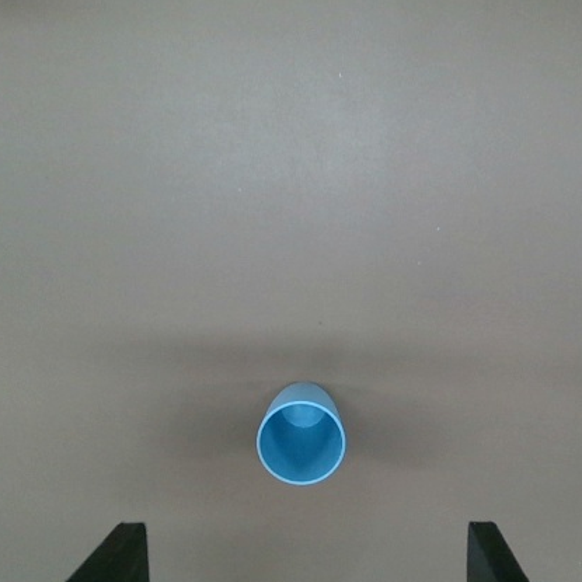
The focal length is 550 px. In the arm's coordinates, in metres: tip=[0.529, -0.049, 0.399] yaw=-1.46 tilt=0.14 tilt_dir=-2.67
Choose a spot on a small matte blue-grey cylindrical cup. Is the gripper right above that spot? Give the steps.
Small matte blue-grey cylindrical cup: at (300, 431)
Going straight down, the gripper lands at: (314, 305)
Offset right in the image ≈ -0.019 m
Offset up in the image ≈ -0.132 m
Image right, in the arm's axes = (cos(yaw), sin(yaw)) = (cos(-1.46), sin(-1.46)) = (0.111, -0.994)
Image up, in the arm's axes = (-sin(yaw), cos(yaw)) = (0.994, 0.111)
Move = offset right * image right + offset up * image up = -0.019 * (0.111, -0.994) + (-0.132) * (0.994, 0.111) = (-0.133, 0.004) m
New position = tip + move = (0.529, -0.049) + (-0.133, 0.004) = (0.396, -0.045) m
Distance to move = sqrt((-0.133)^2 + 0.004^2) = 0.133 m
Lined up (within 0.02 m)? 0.133 >= 0.02, so no
